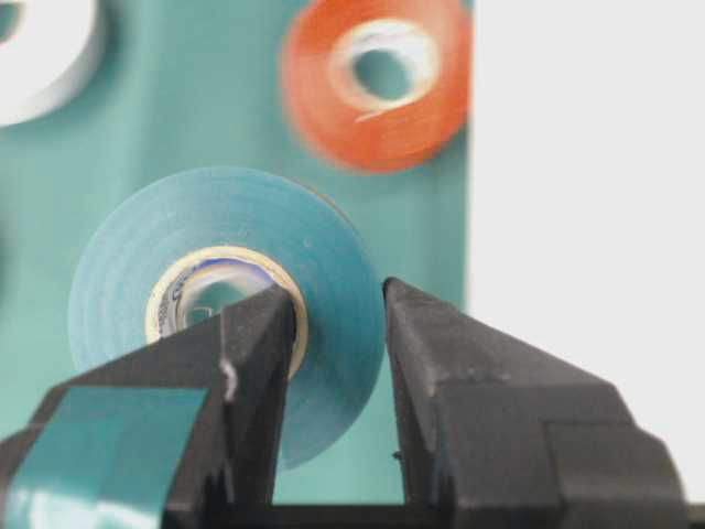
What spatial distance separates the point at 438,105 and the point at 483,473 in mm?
213

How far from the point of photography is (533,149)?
11.29 inches

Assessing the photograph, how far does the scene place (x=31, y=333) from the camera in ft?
0.872

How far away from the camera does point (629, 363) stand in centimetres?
27.4

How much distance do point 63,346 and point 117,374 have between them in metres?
0.189

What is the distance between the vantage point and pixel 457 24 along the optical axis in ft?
0.913

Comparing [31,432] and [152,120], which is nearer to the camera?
[31,432]

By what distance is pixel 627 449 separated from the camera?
78 millimetres

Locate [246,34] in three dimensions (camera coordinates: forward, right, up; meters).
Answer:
(0.293, -0.042, 0.098)

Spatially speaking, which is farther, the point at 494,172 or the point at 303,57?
the point at 303,57

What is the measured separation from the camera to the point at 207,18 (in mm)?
293

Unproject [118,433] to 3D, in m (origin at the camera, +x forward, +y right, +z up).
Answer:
(0.079, -0.025, -0.018)

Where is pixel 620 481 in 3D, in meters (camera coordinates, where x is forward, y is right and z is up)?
(0.077, 0.029, -0.022)

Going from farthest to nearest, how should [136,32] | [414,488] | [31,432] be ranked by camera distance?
1. [136,32]
2. [414,488]
3. [31,432]

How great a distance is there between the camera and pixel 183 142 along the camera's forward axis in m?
0.283

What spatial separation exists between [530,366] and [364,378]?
62mm

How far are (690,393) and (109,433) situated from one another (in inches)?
9.86

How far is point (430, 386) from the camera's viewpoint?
9.5 cm

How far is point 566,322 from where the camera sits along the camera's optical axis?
0.904 feet

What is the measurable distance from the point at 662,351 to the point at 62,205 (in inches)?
9.36

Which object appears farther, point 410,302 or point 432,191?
point 432,191

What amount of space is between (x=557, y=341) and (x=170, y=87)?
18.2 cm

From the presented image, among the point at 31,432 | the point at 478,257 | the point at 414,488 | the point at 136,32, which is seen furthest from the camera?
the point at 136,32
